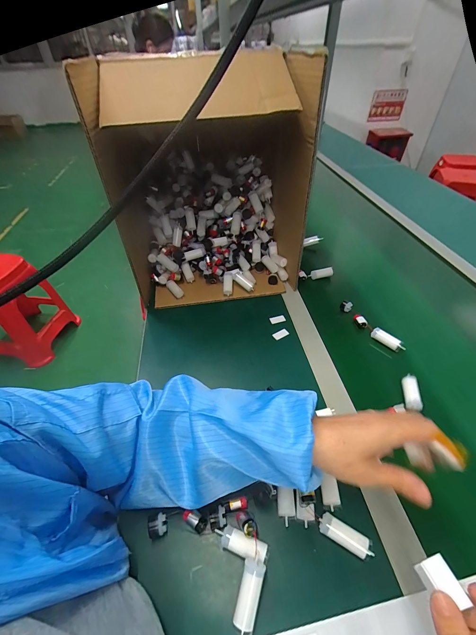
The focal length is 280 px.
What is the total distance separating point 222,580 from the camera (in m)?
0.287

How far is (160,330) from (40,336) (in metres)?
1.157

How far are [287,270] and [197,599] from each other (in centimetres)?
55.4

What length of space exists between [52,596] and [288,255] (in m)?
0.593

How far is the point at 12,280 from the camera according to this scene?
1.230m

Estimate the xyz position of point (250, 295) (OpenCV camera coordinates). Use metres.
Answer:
(0.027, -0.049, 0.611)

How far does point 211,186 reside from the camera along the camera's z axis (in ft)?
2.153

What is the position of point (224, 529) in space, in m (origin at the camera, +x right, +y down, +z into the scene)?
(-0.014, 0.234, 0.305)

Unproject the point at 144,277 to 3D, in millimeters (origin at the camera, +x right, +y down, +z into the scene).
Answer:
(-217, -91, 638)

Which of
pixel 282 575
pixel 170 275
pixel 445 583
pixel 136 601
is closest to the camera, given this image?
pixel 445 583

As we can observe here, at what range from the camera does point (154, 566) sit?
11.53 inches

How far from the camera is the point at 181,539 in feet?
1.023

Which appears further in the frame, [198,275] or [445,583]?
[198,275]

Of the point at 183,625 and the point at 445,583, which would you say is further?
the point at 183,625

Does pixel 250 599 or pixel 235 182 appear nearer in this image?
pixel 250 599

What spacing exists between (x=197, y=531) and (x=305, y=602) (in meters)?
0.128

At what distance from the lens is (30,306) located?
5.131 feet

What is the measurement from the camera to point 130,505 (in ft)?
1.026

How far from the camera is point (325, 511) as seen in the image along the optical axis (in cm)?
32.0

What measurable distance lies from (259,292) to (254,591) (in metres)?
0.474

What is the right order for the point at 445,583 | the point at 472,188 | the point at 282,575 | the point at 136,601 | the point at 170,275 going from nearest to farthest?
the point at 445,583, the point at 136,601, the point at 282,575, the point at 170,275, the point at 472,188

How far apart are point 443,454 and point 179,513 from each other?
285 mm

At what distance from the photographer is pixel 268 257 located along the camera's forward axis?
0.655m
